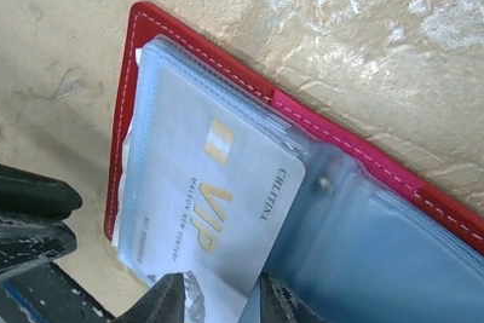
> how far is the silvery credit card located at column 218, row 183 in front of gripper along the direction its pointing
1.6 centimetres in the pointing direction.
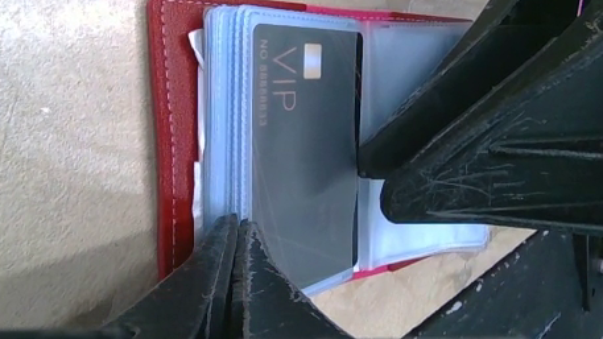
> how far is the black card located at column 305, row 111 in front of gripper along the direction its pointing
3.5 centimetres in the pointing direction.
